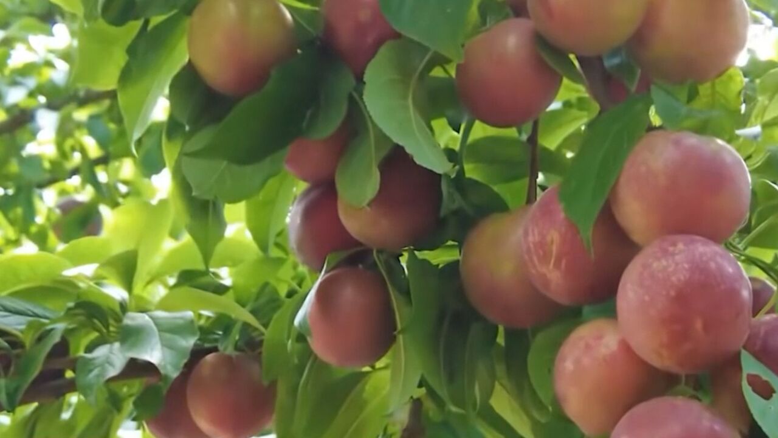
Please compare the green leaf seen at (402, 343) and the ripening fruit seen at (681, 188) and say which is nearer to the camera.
ripening fruit

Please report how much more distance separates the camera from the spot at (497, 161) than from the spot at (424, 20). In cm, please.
12.9

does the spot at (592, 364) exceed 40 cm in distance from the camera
Yes.

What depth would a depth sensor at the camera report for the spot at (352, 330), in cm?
58.6

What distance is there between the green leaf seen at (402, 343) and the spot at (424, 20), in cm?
12.8

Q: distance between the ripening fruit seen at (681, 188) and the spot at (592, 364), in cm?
6.5

